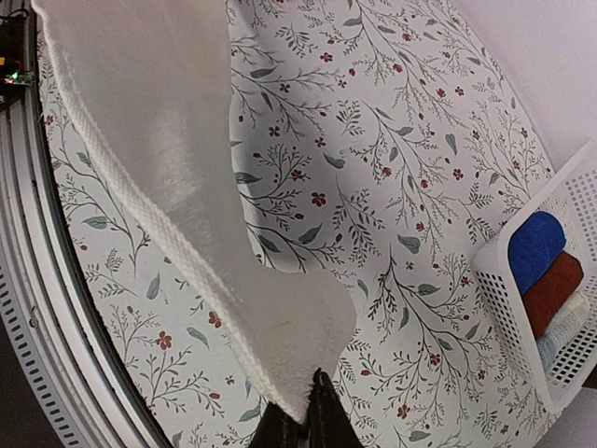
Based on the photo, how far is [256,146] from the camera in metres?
0.35

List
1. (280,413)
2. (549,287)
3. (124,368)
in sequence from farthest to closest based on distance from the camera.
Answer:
(549,287) → (124,368) → (280,413)

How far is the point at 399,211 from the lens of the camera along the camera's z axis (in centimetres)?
36.6

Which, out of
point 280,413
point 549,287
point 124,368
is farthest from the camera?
point 549,287

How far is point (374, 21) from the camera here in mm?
415

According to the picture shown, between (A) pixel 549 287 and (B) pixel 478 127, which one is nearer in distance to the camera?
(A) pixel 549 287

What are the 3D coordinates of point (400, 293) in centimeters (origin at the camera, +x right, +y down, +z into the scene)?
(11.7, 8.3, 35.0)

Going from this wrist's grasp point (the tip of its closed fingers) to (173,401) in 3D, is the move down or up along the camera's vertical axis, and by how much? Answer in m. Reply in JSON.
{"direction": "down", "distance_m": 0.142}

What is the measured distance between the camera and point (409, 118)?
0.39 meters

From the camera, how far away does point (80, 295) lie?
288 millimetres

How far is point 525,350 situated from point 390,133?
0.990 feet

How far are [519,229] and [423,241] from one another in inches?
5.17

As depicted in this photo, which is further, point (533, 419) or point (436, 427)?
point (533, 419)

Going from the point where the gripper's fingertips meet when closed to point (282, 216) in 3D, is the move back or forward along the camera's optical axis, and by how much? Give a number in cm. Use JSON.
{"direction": "forward", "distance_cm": 24.8}

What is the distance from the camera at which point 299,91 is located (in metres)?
0.37

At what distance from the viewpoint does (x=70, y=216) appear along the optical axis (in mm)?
299

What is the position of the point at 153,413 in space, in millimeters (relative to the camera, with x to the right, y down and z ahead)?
(-161, 210, 281)

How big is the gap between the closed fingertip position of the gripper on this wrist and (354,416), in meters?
0.29

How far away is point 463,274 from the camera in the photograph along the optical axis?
36.8cm

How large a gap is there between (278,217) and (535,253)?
323 mm

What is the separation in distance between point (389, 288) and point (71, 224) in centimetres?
37.3

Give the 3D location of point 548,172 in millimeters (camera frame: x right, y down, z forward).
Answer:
(430, -86, 431)

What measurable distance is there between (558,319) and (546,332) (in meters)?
0.03

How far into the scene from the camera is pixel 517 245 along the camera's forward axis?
32.7cm

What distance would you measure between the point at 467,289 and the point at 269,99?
346mm

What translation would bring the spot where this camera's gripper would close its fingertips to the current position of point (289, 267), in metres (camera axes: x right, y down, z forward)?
(-0.012, -0.004, 0.241)

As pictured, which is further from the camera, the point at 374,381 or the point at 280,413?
the point at 374,381
